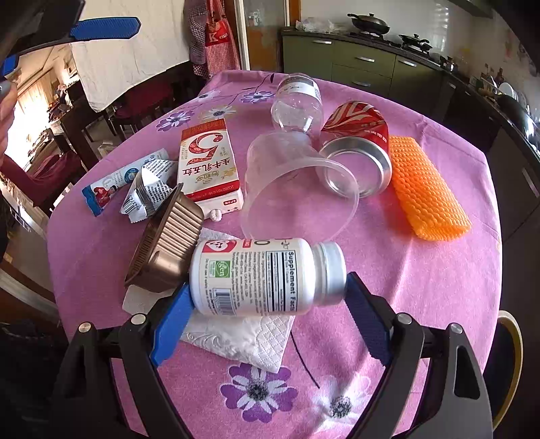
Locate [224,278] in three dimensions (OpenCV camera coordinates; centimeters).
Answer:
(-2.1, 2.7, 9.7)

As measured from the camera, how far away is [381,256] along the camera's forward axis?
14.6 cm

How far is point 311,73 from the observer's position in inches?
51.51

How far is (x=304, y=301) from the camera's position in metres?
0.096

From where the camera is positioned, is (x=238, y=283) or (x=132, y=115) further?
(x=132, y=115)

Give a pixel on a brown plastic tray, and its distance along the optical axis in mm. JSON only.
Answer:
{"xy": [165, 243], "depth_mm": 97}

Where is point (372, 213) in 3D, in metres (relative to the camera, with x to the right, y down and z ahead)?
(0.093, -0.009, 0.169)

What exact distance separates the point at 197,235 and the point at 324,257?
0.237ft

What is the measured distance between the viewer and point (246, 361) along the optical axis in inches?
4.25

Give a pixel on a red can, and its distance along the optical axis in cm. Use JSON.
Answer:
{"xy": [358, 142], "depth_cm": 13.3}

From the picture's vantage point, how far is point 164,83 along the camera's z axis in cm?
119.9

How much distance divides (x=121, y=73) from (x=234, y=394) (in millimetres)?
1136

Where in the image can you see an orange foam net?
(425, 189)

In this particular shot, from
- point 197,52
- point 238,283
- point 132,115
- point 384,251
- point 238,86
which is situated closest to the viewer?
point 238,283

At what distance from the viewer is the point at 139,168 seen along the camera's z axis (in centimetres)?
19.6

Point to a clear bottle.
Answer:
[297, 101]

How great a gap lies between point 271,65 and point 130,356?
168.0cm

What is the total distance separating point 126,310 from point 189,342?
6.2 centimetres

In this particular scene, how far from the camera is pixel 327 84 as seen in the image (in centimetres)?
31.0

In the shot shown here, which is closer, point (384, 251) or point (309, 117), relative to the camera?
point (384, 251)

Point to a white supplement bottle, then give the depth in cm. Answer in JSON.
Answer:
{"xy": [267, 275], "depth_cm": 9.7}

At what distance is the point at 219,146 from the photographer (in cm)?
18.2

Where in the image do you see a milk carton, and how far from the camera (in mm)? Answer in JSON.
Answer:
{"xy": [208, 162], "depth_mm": 171}
